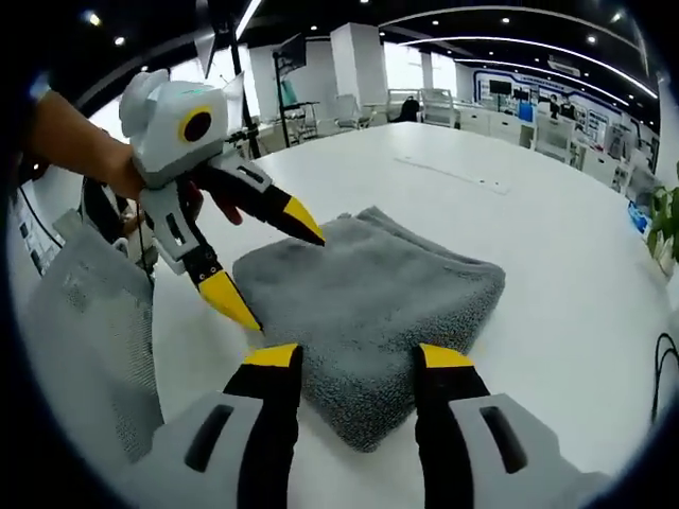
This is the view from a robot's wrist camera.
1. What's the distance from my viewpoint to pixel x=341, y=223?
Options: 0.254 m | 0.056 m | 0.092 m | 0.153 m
0.254 m
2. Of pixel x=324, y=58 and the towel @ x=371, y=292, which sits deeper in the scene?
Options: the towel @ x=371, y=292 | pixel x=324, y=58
pixel x=324, y=58
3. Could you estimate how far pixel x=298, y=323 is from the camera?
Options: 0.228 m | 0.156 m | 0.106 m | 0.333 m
0.156 m
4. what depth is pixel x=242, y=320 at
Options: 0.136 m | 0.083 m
0.136 m
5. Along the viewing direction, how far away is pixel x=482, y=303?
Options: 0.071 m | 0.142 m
0.142 m
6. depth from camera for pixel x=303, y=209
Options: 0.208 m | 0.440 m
0.208 m
